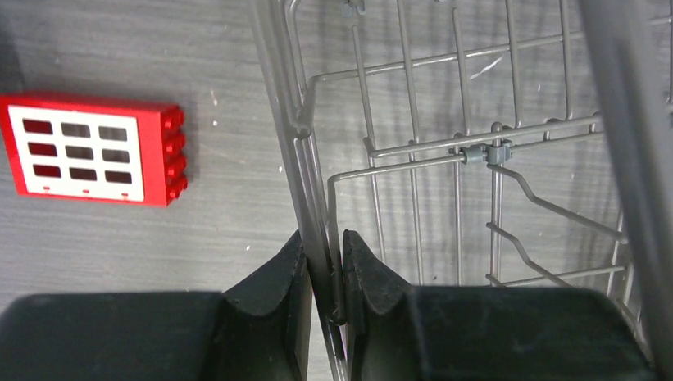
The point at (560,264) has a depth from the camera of 30.6 cm.
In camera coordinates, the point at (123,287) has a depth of 29.4 cm.
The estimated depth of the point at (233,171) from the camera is 25.9 cm.
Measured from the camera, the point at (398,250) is 29.3 cm away.
